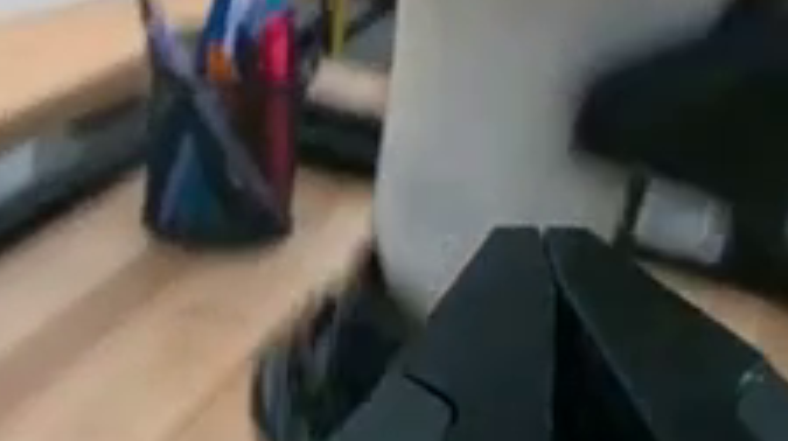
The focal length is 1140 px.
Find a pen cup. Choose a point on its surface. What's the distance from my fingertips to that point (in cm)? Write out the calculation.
Where the fingertips would meet: at (541, 290), depth ≈ 11.0 cm
Pen cup: at (222, 127), depth ≈ 56.3 cm
Ahead = object depth − fingertip depth = 56.3 − 11.0 = 45.3 cm
Right of the fingertips ≈ -11.6 cm
Down from the fingertips ≈ -0.1 cm
Straight-line distance = √(ahead² + right² + down²) = √(45.3² + (-11.6)² + (-0.1)²) = 46.8 cm
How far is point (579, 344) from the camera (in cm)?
8.3
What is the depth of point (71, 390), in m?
0.46
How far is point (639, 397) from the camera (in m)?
0.07
